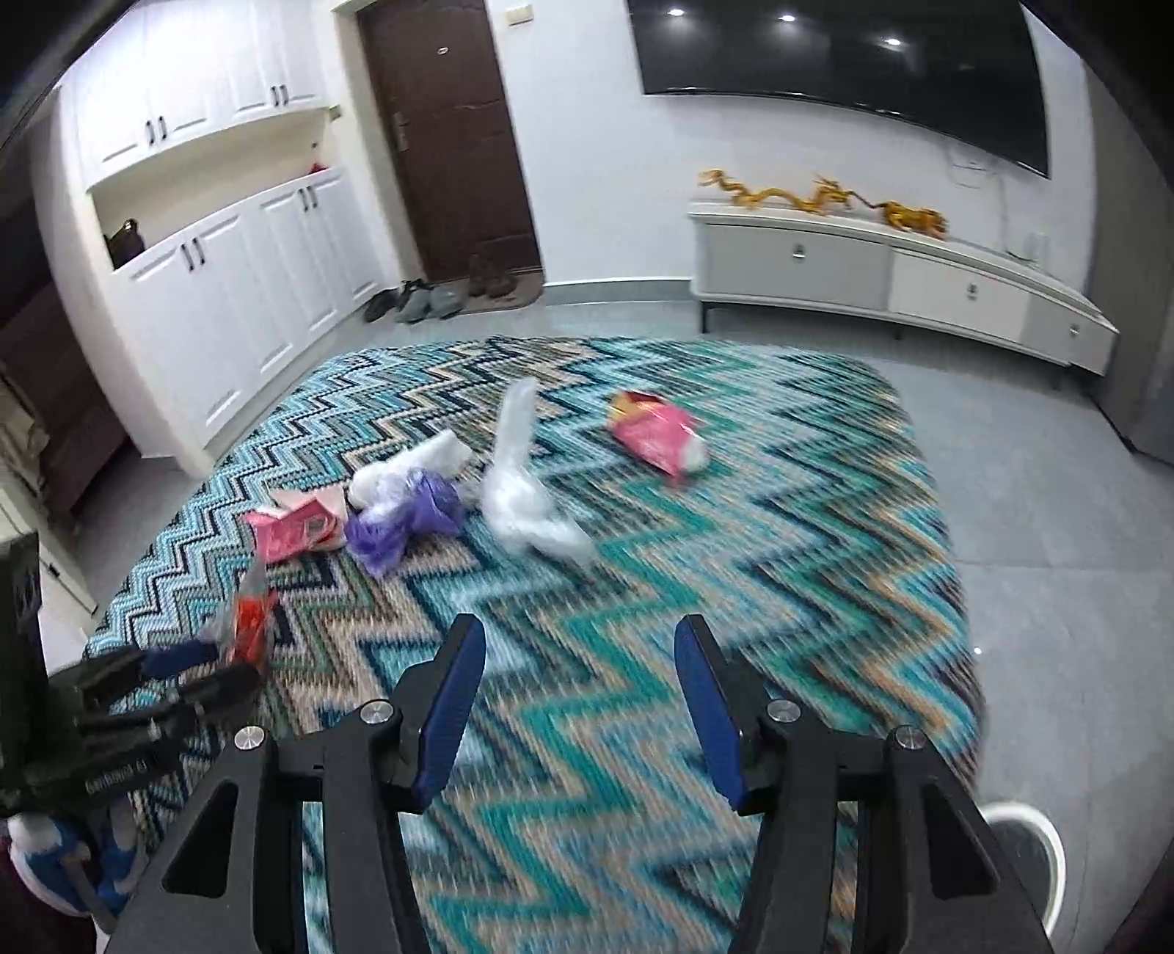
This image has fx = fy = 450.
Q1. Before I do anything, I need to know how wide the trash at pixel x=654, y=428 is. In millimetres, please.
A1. 34 mm wide.

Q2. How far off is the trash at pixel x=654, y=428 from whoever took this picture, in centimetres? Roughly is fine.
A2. Approximately 23 cm.

